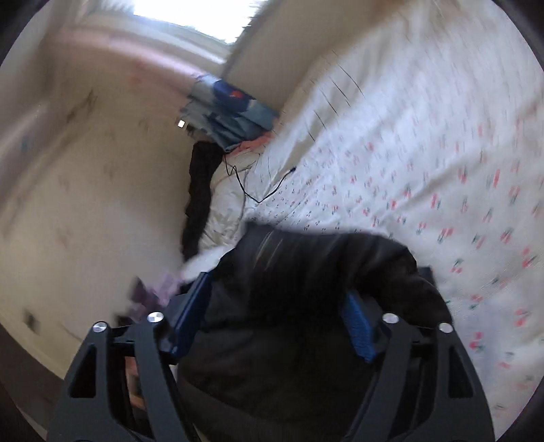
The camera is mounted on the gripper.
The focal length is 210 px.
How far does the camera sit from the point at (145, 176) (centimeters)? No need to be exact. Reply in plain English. From where the picture was taken, the point at (145, 176) is about 118 cm away.
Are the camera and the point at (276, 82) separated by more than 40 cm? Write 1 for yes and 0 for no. 1
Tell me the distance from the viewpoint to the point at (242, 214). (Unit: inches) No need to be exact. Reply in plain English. From where the picture was taken, the point at (242, 214) is about 34 in away.
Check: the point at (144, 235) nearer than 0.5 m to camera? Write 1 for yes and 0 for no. 0
